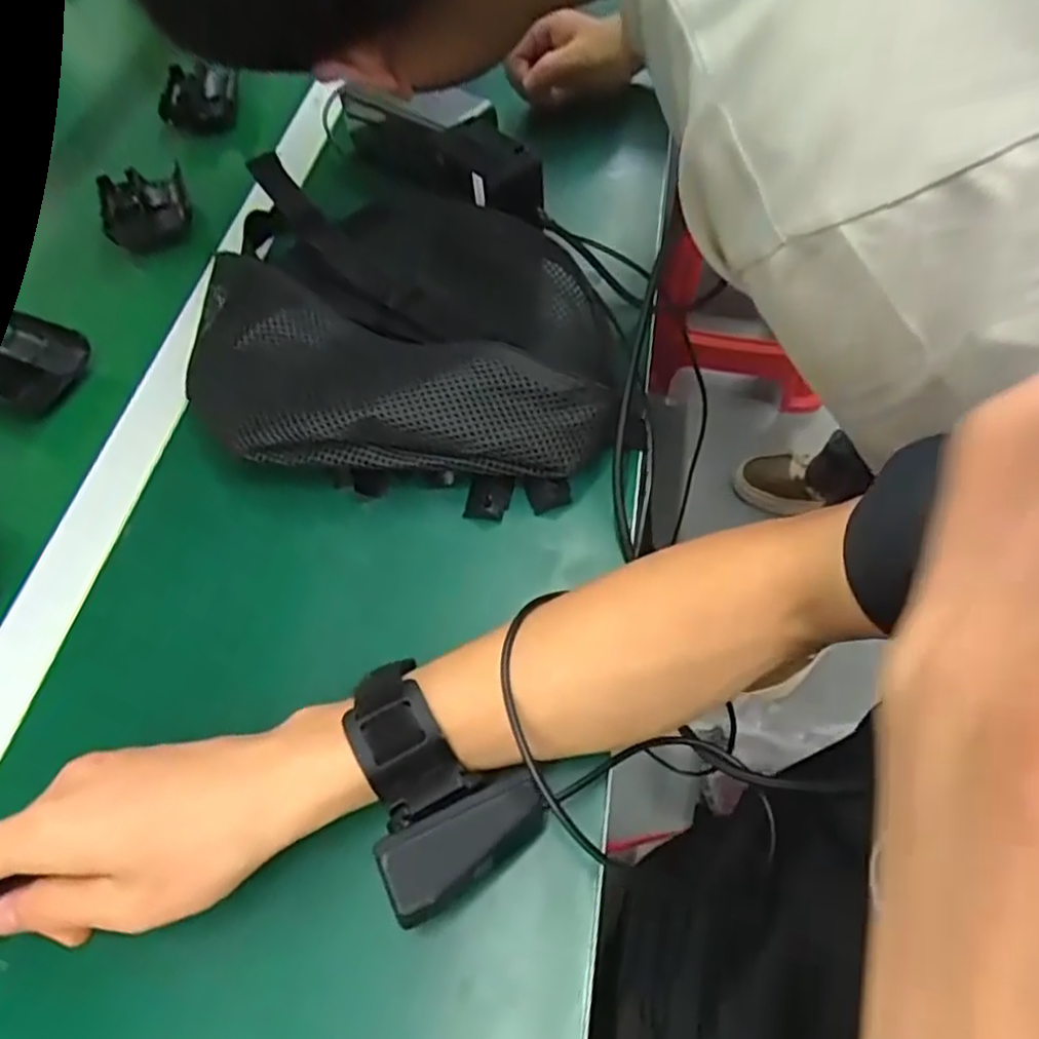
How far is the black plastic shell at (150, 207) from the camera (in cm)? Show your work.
Endpoints: (101, 219), (188, 197)
Real span ≈ 7.3 cm
Span in the image = √((188 − 101)² + (219 − 197)²) = 90 px
Focal length ≈ 730 px
Distance = focal length × real span ÷ span in the image = 730 × 7.3 ÷ 90 = 59.2 cm
